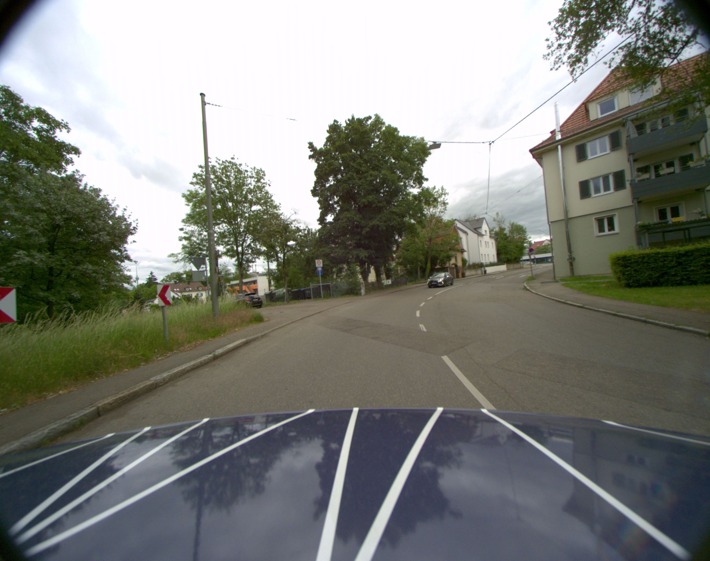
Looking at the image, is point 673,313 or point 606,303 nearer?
point 673,313

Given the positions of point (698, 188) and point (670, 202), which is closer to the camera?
point (698, 188)

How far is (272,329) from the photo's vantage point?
8.46 metres

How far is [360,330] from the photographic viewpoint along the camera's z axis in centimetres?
811

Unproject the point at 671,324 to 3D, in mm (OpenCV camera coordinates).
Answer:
(8306, 1079, 6571)

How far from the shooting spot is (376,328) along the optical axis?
8.43m

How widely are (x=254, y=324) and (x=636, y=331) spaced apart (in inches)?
457

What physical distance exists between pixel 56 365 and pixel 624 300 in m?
16.8

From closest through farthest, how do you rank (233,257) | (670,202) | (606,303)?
1. (606,303)
2. (670,202)
3. (233,257)

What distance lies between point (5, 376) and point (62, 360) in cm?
82

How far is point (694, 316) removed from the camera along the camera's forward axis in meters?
7.00

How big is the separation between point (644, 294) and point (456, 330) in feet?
32.3

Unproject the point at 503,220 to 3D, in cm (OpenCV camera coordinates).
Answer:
(3949, -1691, 6676)

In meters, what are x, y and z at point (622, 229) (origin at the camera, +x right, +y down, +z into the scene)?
(19.22, -3.89, 17.98)

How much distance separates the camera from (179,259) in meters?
33.1

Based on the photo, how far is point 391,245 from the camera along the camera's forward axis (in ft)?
87.3

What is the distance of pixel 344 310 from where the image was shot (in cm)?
1274

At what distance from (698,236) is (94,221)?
3074 centimetres

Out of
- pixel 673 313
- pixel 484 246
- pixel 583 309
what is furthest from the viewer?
pixel 484 246

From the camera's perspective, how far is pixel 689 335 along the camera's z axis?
5.65m

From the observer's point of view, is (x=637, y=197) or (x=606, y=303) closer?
(x=606, y=303)

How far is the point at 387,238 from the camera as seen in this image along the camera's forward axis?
75.8ft

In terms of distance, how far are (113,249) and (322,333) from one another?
32.5 ft
